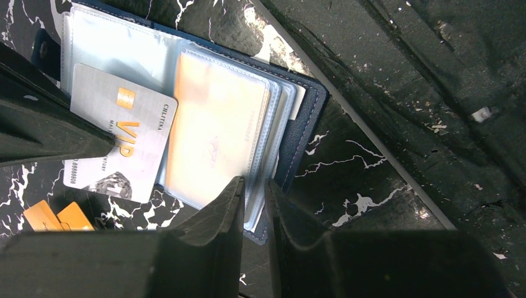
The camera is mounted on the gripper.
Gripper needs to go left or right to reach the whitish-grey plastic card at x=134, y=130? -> left
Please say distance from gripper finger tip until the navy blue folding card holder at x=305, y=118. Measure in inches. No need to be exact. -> 2 inches
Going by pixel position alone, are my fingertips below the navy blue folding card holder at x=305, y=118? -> yes
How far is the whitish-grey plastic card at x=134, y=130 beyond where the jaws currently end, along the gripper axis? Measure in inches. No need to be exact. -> 1 inch
